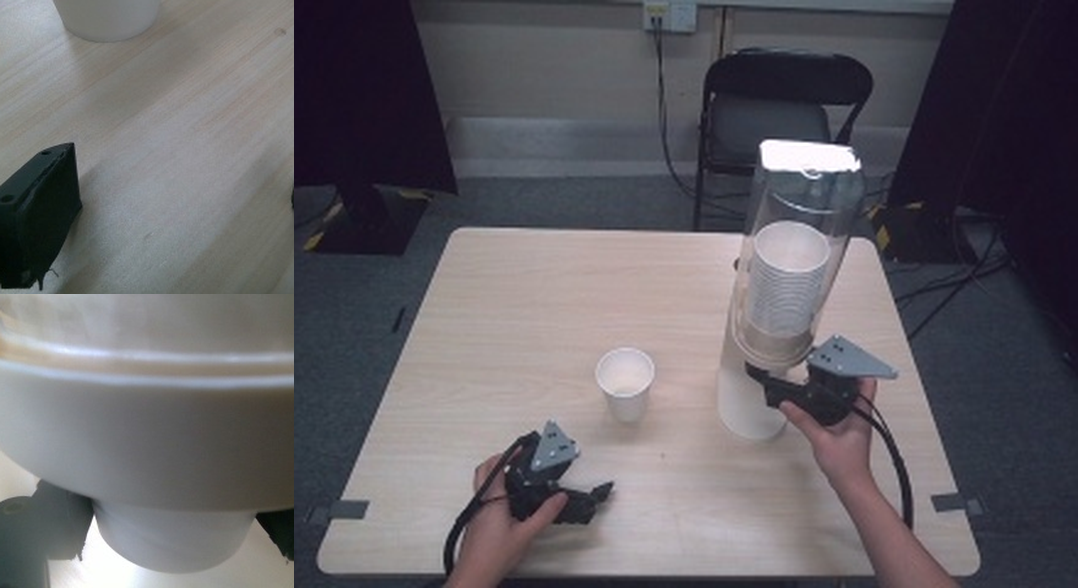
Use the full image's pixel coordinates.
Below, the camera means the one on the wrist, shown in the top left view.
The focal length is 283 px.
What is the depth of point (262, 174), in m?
0.111
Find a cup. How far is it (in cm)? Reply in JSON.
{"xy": [105, 8], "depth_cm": 12.6}
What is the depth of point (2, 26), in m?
0.153
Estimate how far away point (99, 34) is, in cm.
14.1
